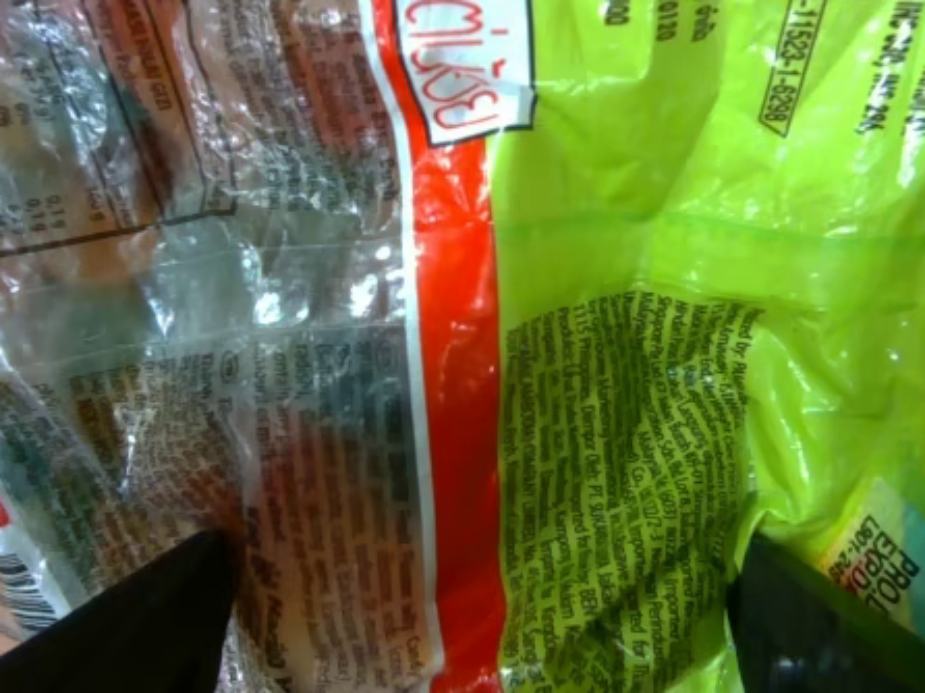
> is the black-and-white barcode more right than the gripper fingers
No.
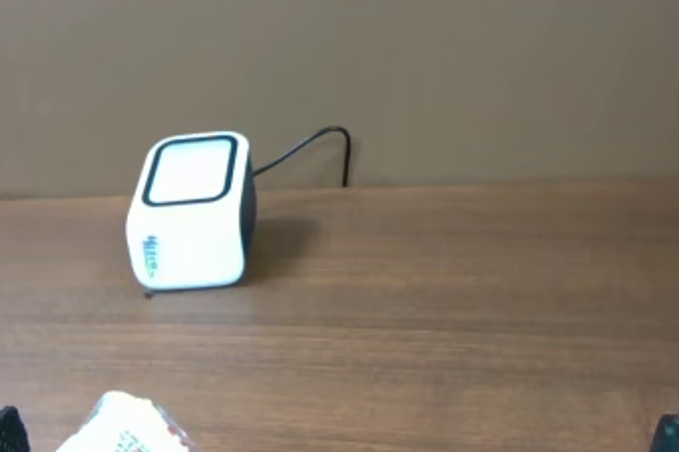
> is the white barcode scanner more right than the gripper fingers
No.
